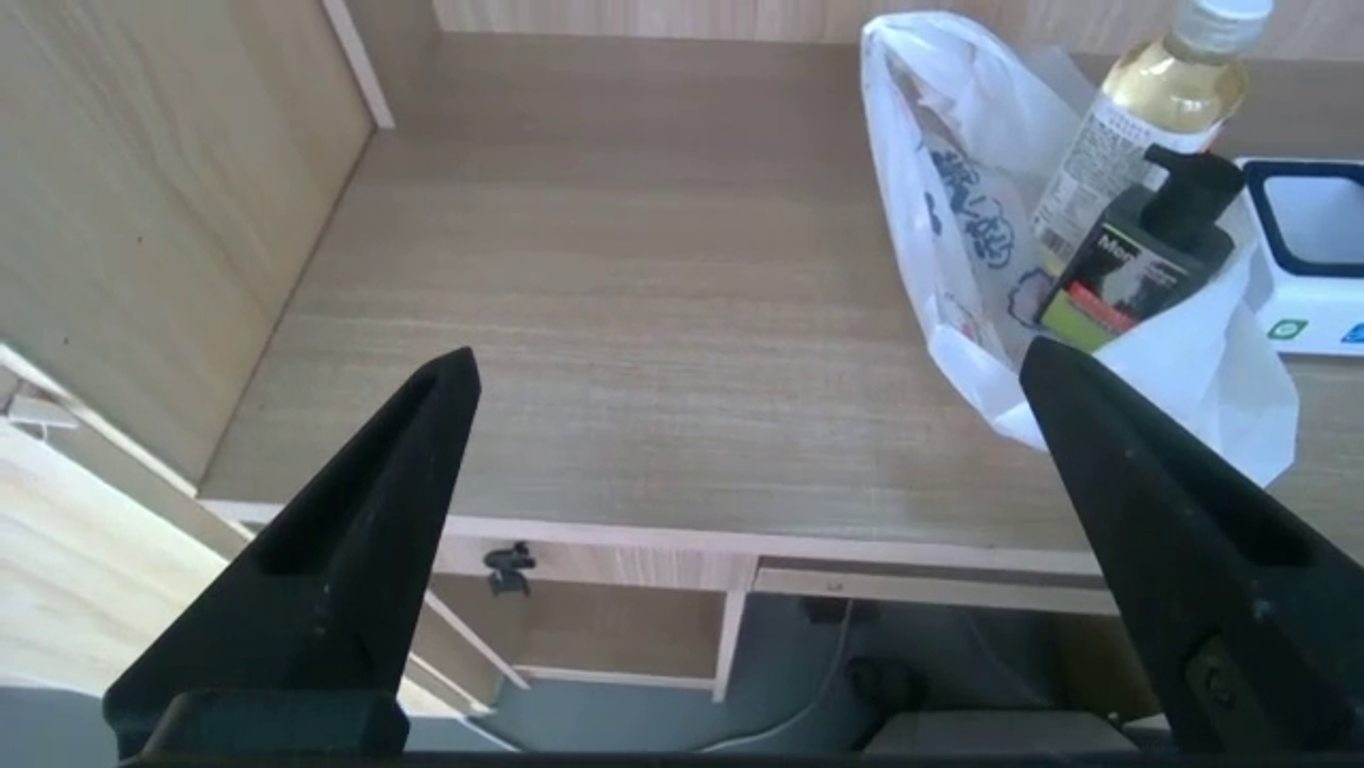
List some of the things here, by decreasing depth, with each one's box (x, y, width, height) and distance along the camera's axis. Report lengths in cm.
1. white plastic bag: [861, 13, 437, 471], 48.4 cm
2. white plastic box: [1240, 158, 124, 198], 38.8 cm
3. clear plastic bottle: [1034, 0, 240, 277], 35.1 cm

